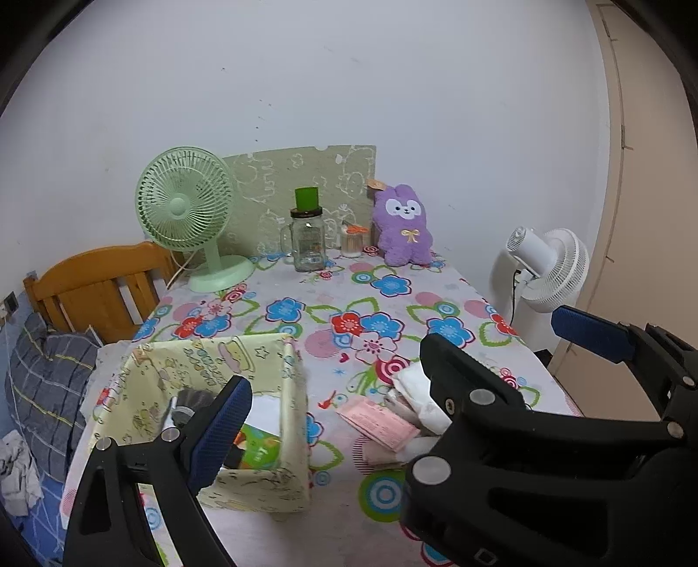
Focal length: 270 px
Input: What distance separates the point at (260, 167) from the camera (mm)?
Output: 594 millimeters
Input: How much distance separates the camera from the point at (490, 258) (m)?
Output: 0.841 meters
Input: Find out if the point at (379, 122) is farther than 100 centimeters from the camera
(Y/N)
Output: N
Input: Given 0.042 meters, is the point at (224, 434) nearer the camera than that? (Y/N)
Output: N
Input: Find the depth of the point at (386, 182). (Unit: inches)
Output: 26.3 inches
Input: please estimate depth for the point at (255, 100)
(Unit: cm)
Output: 49.1 centimeters
